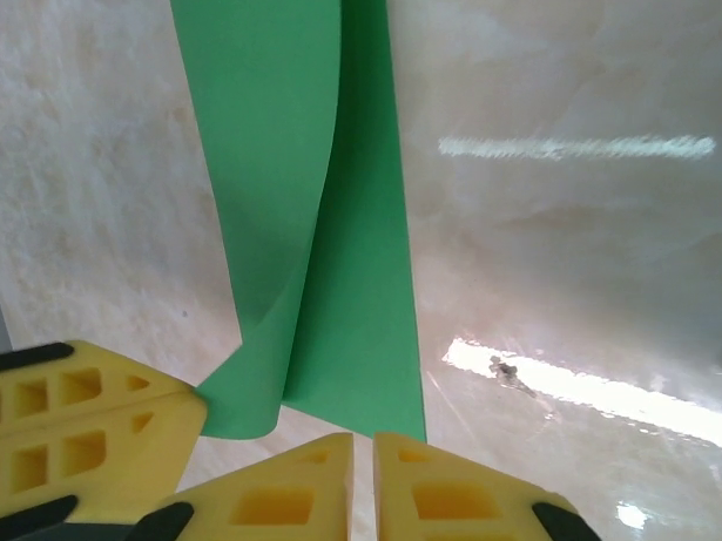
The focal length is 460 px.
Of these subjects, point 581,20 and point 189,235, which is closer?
point 581,20

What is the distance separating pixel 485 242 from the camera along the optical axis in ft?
0.407

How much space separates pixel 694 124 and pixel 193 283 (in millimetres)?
205

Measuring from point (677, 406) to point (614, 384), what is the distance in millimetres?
13

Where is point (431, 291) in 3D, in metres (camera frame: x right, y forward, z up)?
(0.021, 0.139, -0.006)

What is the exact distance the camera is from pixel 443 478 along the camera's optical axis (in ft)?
0.230

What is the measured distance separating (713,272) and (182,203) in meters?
0.200

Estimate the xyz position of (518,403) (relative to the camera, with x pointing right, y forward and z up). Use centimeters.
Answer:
(4.5, 13.0, -3.8)

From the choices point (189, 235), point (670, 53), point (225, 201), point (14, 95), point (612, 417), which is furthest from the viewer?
point (14, 95)

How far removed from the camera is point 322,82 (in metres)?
0.145

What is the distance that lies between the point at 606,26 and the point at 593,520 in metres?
0.123

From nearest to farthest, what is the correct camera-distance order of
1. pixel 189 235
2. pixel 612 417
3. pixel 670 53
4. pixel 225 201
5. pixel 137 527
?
pixel 137 527
pixel 670 53
pixel 612 417
pixel 225 201
pixel 189 235

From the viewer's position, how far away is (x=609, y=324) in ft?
0.357

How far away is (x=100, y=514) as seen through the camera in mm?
109

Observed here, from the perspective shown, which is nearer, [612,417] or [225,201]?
[612,417]

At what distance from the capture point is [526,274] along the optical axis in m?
0.119

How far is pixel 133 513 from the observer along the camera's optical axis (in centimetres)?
11.4

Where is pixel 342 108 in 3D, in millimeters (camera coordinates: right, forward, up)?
(-6, 142, 50)

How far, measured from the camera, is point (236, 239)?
0.641ft

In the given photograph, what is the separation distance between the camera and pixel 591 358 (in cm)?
11.4

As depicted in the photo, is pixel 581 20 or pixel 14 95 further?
pixel 14 95

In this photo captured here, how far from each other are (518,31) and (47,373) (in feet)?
0.485

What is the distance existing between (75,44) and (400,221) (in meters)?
0.220
